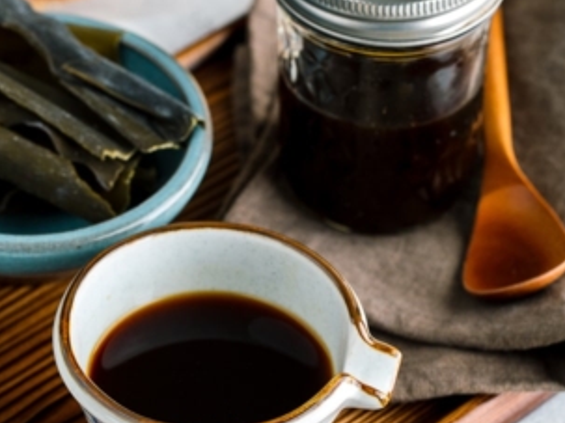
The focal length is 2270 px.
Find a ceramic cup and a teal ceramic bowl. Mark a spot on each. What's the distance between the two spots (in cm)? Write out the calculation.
Ceramic cup: pixel (241, 272), depth ~ 68.1 cm
Teal ceramic bowl: pixel (21, 233), depth ~ 73.4 cm
Difference across the image ~ 7.1 cm
Depth difference = 73.4 - 68.1 = 5.3 cm
Total distance = sqrt(difference across the image**2 + depth difference**2) = sqrt(7.1**2 + 5.3**2) = 8.9 cm
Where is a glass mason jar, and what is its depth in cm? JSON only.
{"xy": [383, 38], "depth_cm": 68.5}
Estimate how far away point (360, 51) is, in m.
0.69
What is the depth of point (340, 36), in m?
0.69
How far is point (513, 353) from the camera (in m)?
0.70
